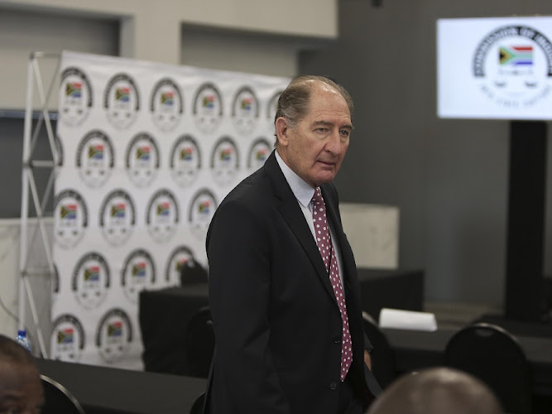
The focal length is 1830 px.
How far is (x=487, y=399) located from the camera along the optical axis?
2.07m

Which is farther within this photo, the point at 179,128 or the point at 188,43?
the point at 188,43

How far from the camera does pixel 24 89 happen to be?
55.6 ft

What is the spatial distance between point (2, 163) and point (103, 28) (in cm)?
200

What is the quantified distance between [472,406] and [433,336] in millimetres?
7471

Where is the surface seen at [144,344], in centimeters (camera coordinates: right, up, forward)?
(-87, -91, 1214)

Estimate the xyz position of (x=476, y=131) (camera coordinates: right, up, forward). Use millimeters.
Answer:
(2322, 878, 21184)

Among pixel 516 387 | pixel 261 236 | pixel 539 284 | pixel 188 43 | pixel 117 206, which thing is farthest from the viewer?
pixel 188 43

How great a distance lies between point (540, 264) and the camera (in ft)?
54.2

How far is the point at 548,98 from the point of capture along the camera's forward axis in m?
15.8

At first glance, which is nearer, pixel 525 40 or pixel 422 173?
pixel 525 40

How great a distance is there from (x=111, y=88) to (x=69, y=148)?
724 mm

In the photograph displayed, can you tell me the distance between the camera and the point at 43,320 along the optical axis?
13456 mm

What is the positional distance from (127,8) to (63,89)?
4.76 meters

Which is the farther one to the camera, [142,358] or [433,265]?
[433,265]

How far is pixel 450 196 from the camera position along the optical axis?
845 inches

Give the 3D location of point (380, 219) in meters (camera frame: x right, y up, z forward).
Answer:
(1.12, -0.13, 19.55)

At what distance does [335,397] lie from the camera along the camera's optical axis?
14.9 feet

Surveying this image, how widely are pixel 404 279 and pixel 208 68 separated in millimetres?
6198

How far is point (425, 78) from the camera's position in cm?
2185

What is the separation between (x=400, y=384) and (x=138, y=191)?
39.3 ft

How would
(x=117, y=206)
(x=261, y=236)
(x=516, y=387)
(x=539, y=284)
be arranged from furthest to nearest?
(x=539, y=284) > (x=117, y=206) > (x=516, y=387) > (x=261, y=236)

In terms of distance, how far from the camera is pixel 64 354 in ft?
43.0
